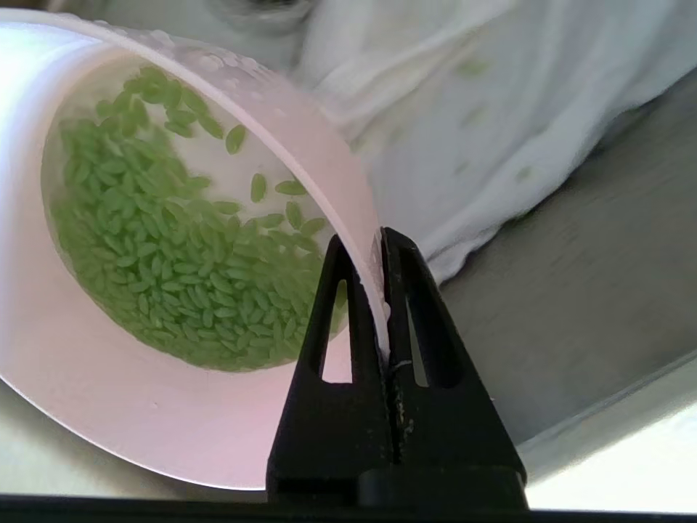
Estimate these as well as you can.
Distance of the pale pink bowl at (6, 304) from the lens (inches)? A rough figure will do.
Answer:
Roughly 6 inches from the viewpoint.
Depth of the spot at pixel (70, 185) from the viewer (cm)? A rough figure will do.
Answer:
16 centimetres from the camera.
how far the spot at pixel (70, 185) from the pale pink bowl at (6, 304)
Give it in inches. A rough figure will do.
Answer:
approx 2 inches
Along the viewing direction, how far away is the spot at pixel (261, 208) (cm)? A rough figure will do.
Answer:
Its depth is about 15 centimetres.
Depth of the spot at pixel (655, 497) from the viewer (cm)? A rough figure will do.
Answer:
Roughly 20 centimetres from the viewpoint.
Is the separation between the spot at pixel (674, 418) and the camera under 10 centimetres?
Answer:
No.
